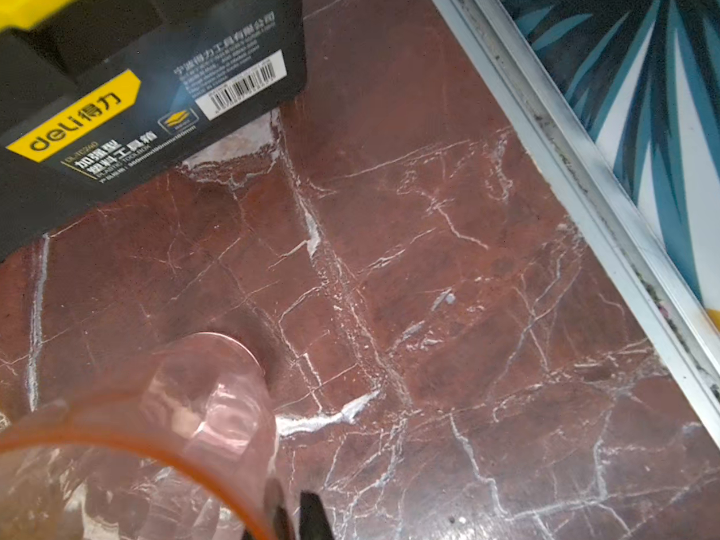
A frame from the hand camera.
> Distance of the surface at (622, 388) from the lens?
21.3cm
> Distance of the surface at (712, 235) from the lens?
23.7cm
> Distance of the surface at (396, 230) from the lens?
21.1cm
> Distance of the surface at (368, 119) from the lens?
21.4cm
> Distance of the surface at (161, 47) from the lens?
12.4cm
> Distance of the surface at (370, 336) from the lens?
20.7cm
